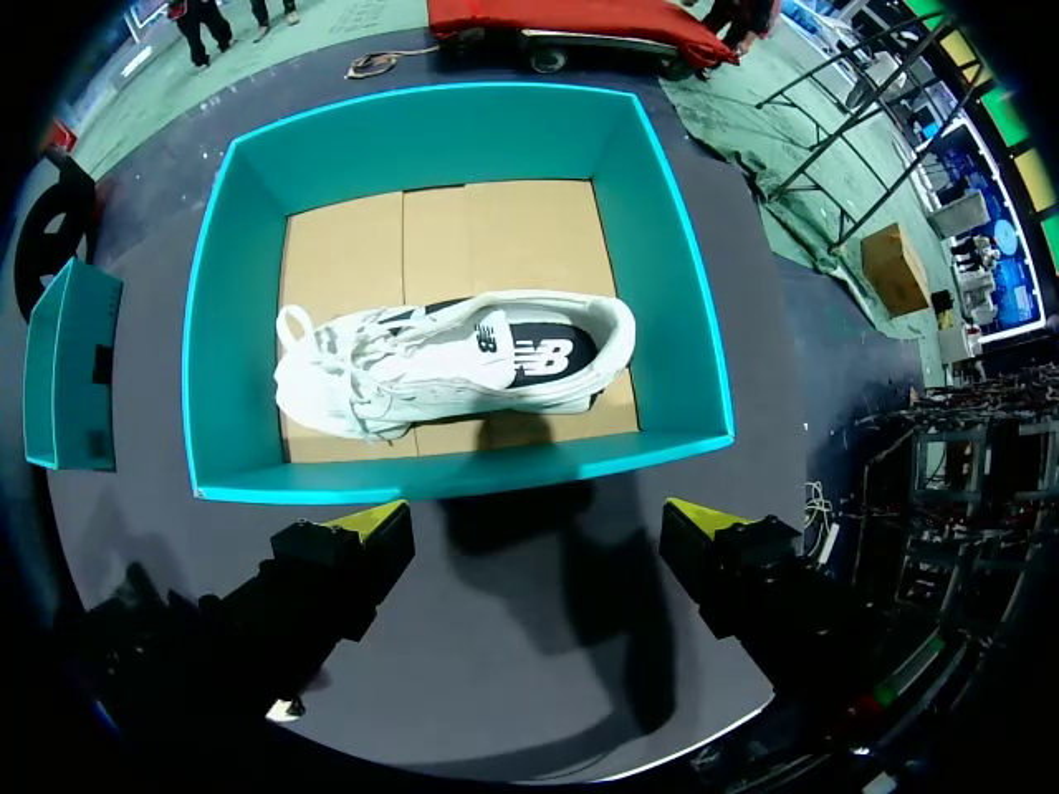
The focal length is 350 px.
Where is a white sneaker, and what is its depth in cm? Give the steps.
Pixel: (369, 373)
Opposite edges: (451, 303), (459, 415)
Apparent span = sqrt((459 - 451)**2 + (415 - 303)**2) = 112 px
Physical span ~ 7.4 cm
Distance = focal length * physical span / apparent span = 350 * 7.4 / 112 = 23.1 cm
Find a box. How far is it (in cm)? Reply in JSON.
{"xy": [490, 139], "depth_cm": 27.0}
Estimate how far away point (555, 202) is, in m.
0.346
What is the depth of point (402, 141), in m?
0.248
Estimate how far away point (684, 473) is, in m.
0.342
